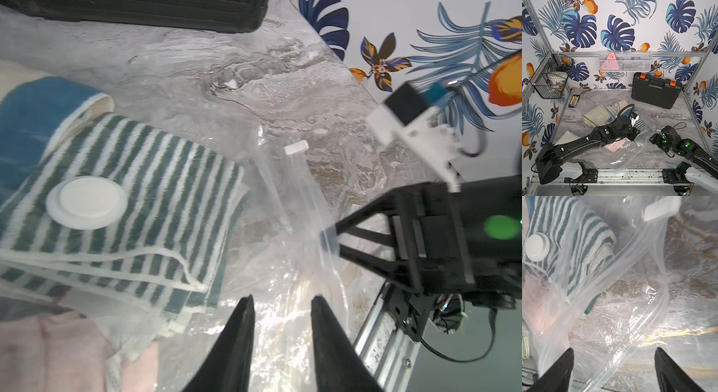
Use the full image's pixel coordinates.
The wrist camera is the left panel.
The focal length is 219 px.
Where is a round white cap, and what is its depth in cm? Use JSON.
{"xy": [86, 202], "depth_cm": 19.0}
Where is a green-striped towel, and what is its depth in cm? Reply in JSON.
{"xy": [137, 176], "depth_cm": 22.8}
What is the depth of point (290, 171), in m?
0.356
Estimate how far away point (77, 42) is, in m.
0.295
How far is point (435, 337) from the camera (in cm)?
34.9
